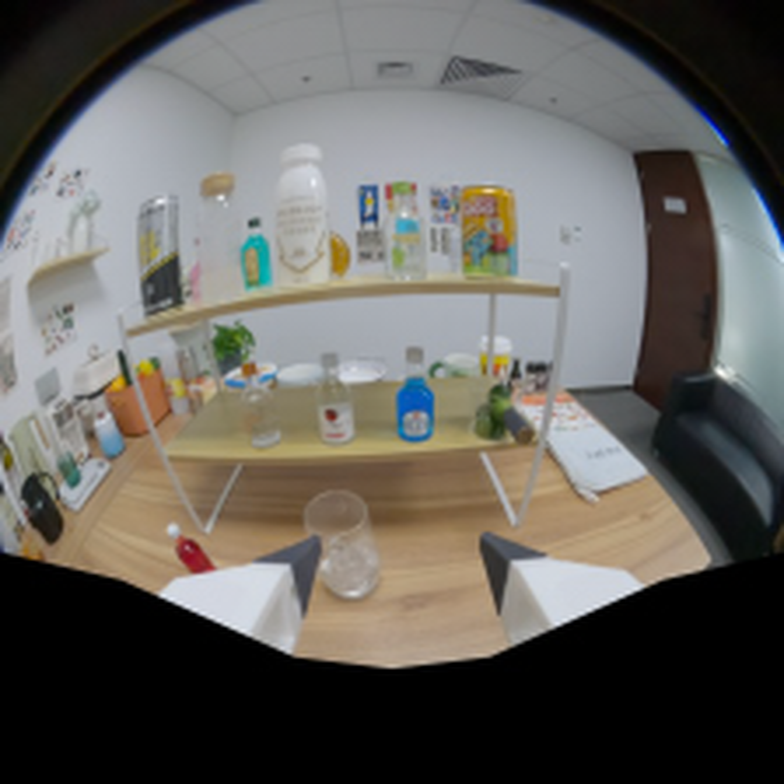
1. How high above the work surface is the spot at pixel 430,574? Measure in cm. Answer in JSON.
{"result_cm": 0.0}
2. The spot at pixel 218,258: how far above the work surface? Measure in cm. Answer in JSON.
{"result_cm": 37.3}
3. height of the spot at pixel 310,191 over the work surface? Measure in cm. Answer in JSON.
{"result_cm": 42.2}
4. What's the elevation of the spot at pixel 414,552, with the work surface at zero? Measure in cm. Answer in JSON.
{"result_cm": 0.0}
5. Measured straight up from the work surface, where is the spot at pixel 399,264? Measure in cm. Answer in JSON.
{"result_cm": 34.4}
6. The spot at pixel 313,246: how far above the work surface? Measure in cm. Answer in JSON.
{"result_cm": 36.7}
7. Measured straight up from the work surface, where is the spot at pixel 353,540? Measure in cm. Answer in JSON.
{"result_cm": 12.3}
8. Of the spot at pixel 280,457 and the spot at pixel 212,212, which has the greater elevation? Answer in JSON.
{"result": "spot at pixel 212,212"}
